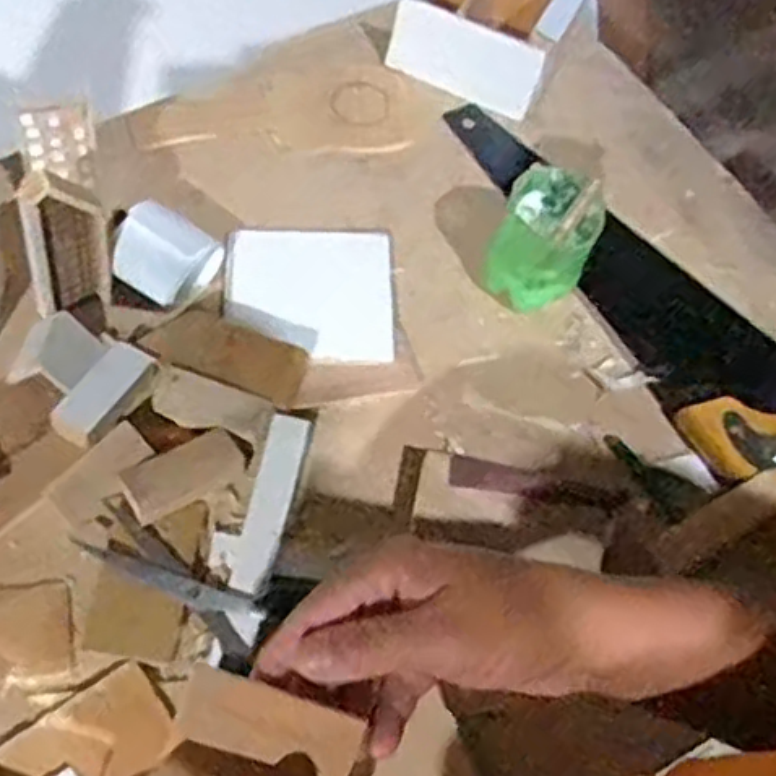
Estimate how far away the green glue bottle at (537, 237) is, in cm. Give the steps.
Edge pixels: (573, 170), (513, 311)
True size ≈ 9.4 cm
Apparent size = √((573 - 513)² + (311 - 170)²) = 153 px
Focal length ≈ 940 px
Distance = focal length × true size / apparent size = 940 × 9.4 / 153 = 57.8 cm
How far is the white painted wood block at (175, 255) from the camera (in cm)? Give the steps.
Edge pixels: (116, 227), (208, 287)
True size ≈ 6.7 cm
Apparent size = √((208 - 116)² + (287 - 227)²) = 110 px
Distance = focal length × true size / apparent size = 940 × 6.7 / 110 = 57.3 cm
